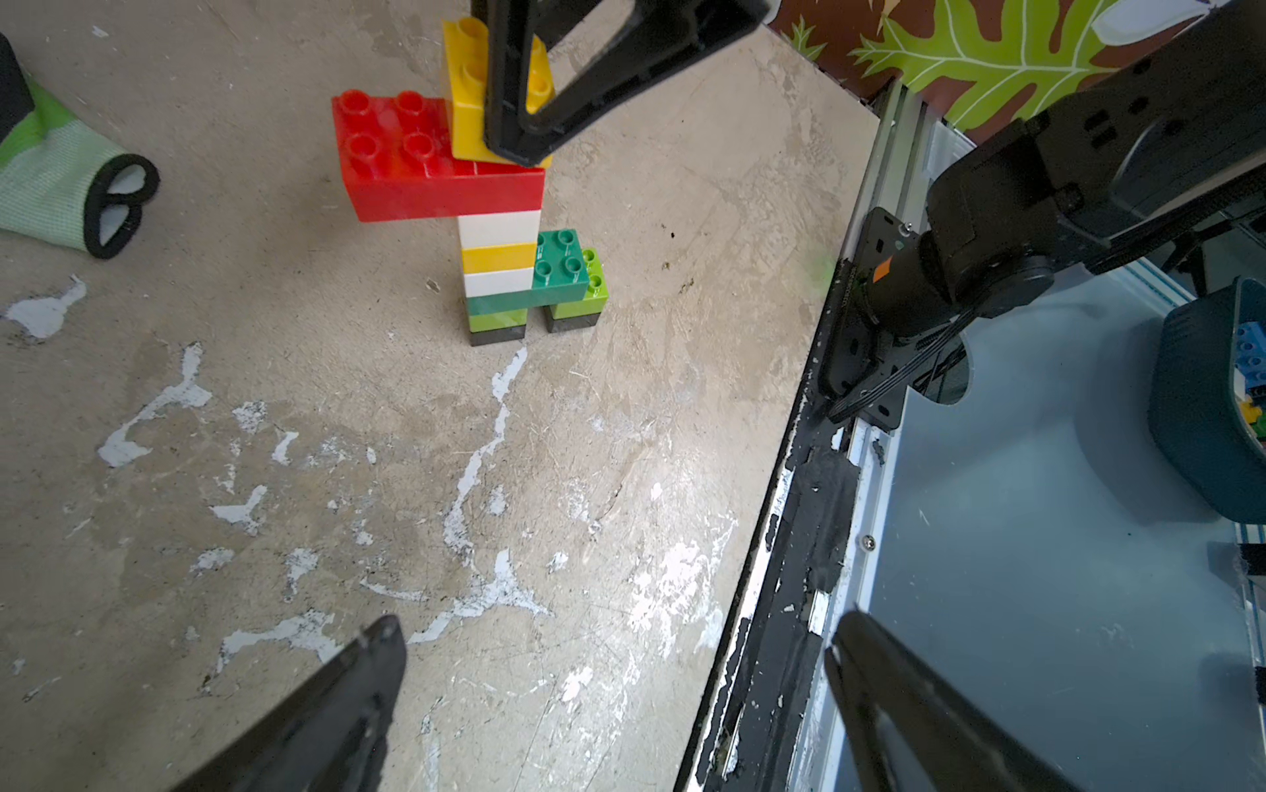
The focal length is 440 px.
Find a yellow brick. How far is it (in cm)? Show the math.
Position in the image: (508, 257)
Endpoints: (462, 261), (535, 254)
Size in pixels = √((535 - 462)² + (261 - 254)²) = 73 px
Physical size ≈ 3.0 cm
Distance = focal length · physical size / size in pixels = 440 · 3.0 / 73 = 18.1 cm
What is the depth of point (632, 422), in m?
0.29
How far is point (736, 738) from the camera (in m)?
0.25
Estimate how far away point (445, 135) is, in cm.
14.6
